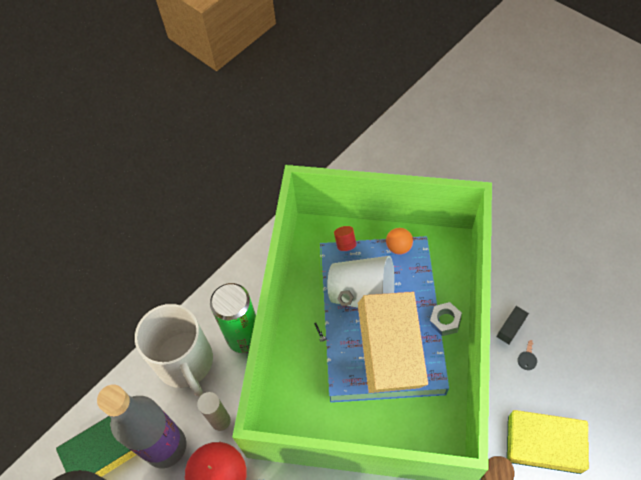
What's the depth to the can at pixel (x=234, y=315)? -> The can at pixel (x=234, y=315) sits about 864 millimeters away.
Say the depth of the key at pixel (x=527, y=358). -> 951 millimeters, roughly.
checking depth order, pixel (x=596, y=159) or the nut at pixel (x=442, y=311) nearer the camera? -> I'd say the nut at pixel (x=442, y=311).
